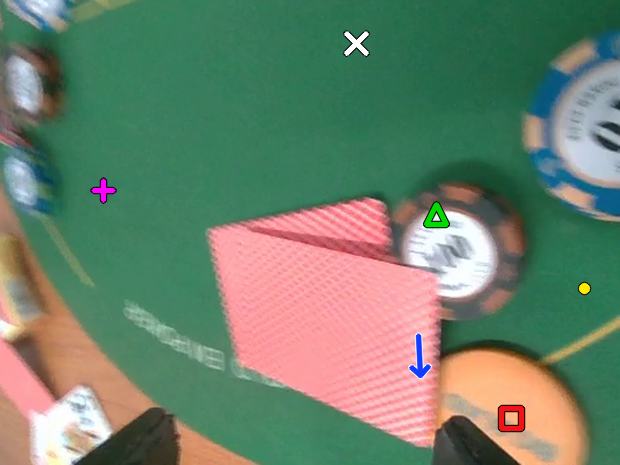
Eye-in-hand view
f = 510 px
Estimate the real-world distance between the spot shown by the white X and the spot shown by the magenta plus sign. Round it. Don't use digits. seventeen centimetres
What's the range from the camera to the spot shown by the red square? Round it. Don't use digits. fifteen centimetres
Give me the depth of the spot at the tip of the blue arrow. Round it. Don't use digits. seventeen centimetres
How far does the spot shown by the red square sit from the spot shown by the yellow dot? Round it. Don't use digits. five centimetres
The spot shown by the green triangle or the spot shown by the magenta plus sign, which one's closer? the spot shown by the green triangle
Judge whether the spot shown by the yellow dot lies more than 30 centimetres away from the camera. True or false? false
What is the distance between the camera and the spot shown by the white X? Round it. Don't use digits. seventeen centimetres
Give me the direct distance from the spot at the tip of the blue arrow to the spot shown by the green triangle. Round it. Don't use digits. five centimetres
